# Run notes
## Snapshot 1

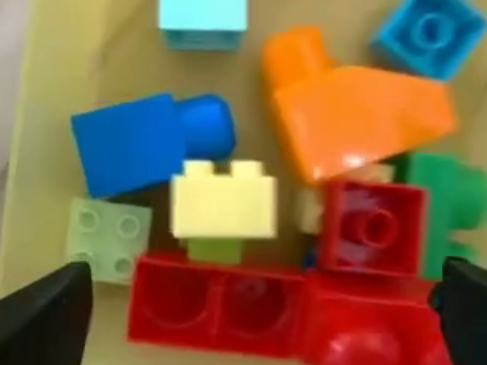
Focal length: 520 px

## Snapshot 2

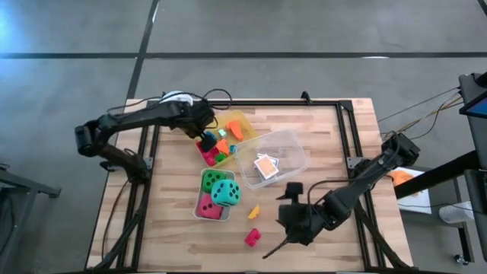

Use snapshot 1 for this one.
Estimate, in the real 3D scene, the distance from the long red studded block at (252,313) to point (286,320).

13mm.

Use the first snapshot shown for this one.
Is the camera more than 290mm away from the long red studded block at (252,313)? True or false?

False.

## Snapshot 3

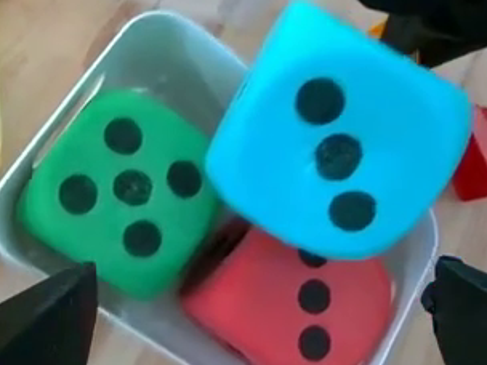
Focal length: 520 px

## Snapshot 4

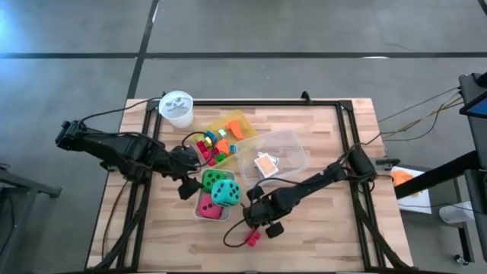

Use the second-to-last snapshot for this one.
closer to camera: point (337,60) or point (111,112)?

Point (337,60).

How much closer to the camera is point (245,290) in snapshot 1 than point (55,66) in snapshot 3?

110mm.

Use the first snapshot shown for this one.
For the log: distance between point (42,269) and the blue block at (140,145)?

80mm.

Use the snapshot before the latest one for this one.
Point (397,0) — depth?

258mm.

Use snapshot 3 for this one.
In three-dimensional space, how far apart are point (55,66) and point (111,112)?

102mm.

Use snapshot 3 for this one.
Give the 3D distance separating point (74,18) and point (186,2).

75mm.

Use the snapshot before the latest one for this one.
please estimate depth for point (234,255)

249mm.

